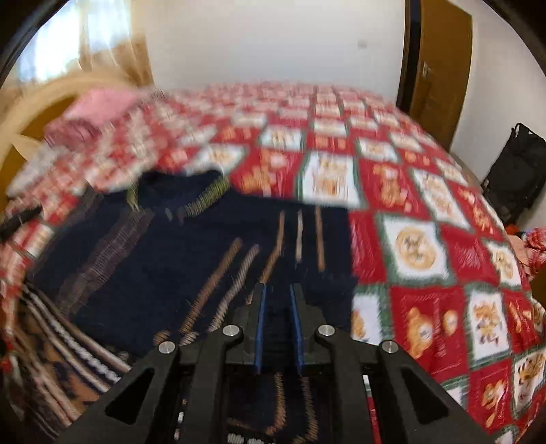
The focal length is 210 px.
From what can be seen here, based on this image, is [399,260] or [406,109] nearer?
[399,260]

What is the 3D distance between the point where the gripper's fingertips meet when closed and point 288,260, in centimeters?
4.5

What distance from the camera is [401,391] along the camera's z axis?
42 mm

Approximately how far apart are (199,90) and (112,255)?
1281 millimetres

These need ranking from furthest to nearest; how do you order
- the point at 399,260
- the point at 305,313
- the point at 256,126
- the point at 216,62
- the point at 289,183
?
the point at 216,62
the point at 256,126
the point at 289,183
the point at 399,260
the point at 305,313

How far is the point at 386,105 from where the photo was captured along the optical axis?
2.063 ft

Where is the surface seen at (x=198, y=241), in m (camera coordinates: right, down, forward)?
(-0.070, 0.006, 0.183)

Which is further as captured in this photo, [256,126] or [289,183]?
[256,126]

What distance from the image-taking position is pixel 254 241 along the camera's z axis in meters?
0.184

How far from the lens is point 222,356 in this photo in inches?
2.47

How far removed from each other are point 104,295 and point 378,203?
0.323 metres

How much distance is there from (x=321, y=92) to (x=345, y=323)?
0.891m

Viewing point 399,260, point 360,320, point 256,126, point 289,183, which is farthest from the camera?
point 256,126

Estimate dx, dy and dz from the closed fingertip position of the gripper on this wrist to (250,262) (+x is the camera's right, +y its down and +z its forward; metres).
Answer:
(-0.021, -0.015, 0.038)

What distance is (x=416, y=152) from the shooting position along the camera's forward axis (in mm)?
354

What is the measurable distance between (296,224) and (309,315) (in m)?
0.121

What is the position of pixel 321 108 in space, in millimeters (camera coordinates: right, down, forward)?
(136, -374, 532)

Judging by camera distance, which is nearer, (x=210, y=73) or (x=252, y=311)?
(x=252, y=311)

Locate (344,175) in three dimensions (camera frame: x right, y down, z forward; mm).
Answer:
(100, -87, 285)

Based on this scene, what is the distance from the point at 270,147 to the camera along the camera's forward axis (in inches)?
13.65

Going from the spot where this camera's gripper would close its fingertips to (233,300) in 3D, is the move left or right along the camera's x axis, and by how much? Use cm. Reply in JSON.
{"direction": "left", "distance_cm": 3.1}

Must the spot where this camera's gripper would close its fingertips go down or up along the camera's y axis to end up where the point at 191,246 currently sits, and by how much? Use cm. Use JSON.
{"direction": "up", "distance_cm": 2.7}

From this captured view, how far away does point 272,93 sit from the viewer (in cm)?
72.5

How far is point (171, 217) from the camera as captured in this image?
0.208 metres

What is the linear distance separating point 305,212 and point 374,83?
84.49 inches

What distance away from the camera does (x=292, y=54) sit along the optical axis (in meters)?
1.376

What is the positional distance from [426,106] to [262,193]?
211.1 centimetres
